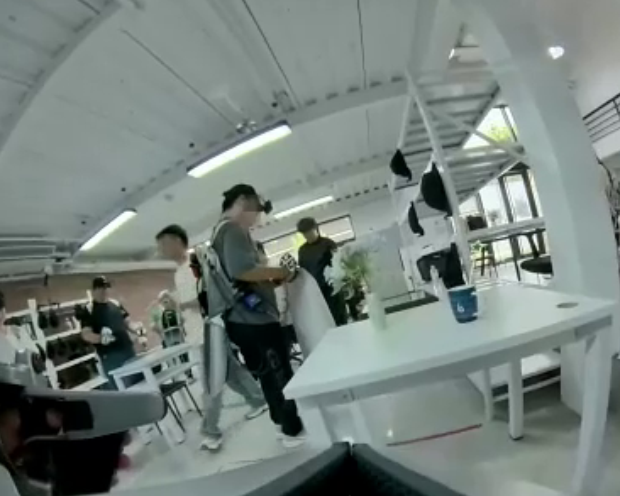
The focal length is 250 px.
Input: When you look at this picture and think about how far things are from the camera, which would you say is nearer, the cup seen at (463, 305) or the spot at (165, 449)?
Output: The cup seen at (463, 305)
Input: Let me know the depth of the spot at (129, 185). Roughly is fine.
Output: 3.3 meters
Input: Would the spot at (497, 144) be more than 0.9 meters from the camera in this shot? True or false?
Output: True
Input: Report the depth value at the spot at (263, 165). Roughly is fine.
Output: 4.1 meters
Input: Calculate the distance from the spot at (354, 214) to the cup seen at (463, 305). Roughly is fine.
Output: 4.7 meters
